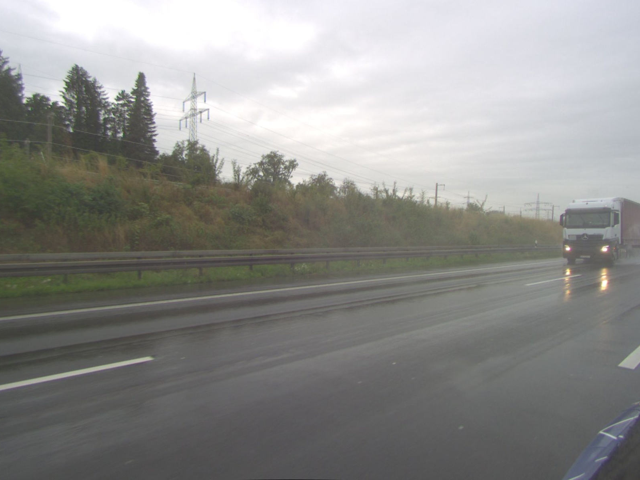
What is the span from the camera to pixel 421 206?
34.6 m

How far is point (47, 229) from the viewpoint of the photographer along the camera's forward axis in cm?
1322

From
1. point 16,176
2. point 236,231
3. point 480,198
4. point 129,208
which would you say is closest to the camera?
point 16,176

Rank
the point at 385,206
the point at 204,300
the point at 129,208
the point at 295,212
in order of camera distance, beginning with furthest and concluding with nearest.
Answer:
the point at 385,206
the point at 295,212
the point at 129,208
the point at 204,300

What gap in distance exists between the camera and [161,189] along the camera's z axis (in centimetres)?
1888

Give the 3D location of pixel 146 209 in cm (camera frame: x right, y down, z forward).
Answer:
(-735, -125, 1635)

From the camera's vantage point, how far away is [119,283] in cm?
1053

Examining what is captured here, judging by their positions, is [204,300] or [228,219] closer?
[204,300]

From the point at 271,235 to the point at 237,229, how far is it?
5.67 ft

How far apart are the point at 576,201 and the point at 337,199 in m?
14.9

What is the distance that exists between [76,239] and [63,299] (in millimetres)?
4678

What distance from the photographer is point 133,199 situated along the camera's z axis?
1743 cm

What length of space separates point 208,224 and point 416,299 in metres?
12.1

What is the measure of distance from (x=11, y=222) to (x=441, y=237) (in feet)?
83.0

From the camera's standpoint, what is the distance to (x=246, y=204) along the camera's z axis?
20690 mm

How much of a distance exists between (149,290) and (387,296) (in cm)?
671

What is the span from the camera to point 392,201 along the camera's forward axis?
30967 millimetres

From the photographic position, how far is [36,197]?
13268 millimetres

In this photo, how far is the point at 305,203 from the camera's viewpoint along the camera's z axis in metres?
23.3

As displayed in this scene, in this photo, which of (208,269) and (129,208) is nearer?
(208,269)

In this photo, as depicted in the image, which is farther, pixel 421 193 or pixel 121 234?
pixel 421 193

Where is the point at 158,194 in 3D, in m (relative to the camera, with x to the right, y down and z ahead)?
(-7.89, -2.13, 18.87)

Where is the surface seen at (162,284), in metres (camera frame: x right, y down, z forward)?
(-4.58, 1.24, 11.29)
